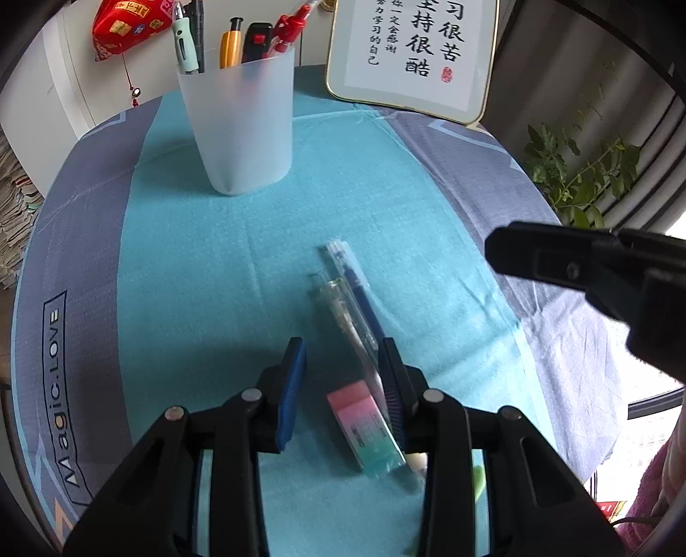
distance camera the frosted translucent plastic pen cup at pixel (x=240, y=124)
Round it. Answer: Around 0.12 metres
Q: distance between the pink-to-teal gradient rectangular eraser at pixel (x=364, y=428) and the point at (x=389, y=117)? Round it. Answer: Around 0.27 metres
What is the depth value of the pink-to-teal gradient rectangular eraser at pixel (x=364, y=428)? Round it. Answer: Around 0.10 metres
Could you tell me how far apart the point at (x=167, y=225) and the teal-and-grey cloth-covered counter at pixel (x=193, y=257) really are? Round it. Answer: Around 0.04 metres
